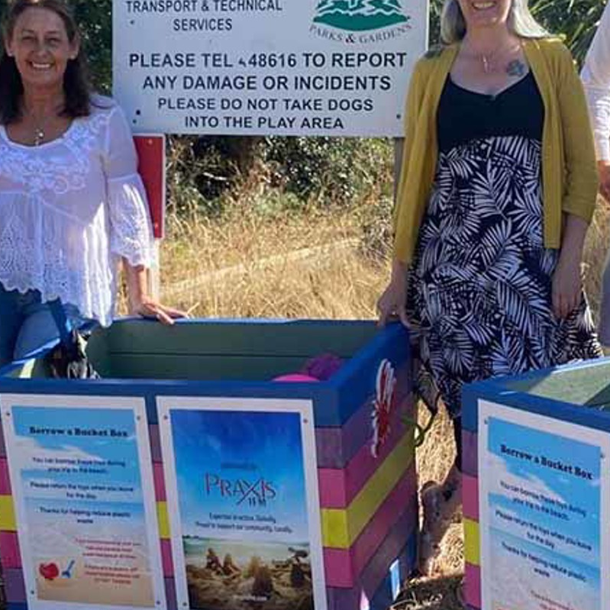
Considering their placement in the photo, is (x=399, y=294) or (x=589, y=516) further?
(x=399, y=294)

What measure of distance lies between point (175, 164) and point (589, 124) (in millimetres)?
7080

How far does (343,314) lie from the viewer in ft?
20.0

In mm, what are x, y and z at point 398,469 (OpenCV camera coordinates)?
(282, 498, 3393)

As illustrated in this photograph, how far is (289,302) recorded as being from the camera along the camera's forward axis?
21.1 feet

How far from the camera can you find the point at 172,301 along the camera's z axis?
22.1 feet

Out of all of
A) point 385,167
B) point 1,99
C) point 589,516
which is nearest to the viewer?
point 589,516

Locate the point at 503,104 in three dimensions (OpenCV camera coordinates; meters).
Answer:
(0.56, -0.56, 3.15)

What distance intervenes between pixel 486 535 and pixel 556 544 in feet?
0.77

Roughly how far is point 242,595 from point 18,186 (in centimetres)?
137

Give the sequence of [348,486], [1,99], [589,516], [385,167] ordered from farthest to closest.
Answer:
[385,167], [1,99], [348,486], [589,516]

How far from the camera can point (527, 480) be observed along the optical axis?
2.56 meters

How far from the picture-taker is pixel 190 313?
21.3 ft

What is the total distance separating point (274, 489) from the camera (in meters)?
3.00

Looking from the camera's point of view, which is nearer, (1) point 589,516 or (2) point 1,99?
(1) point 589,516

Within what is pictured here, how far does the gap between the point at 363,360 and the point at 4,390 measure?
3.30 feet

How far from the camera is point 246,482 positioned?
3.01 m

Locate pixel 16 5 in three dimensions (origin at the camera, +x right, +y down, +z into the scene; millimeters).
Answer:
(-863, -899, 3467)

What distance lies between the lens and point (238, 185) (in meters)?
10.2

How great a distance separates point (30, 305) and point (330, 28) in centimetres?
137

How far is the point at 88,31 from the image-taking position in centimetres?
889

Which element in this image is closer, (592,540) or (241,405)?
(592,540)

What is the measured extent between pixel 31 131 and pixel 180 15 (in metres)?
0.86
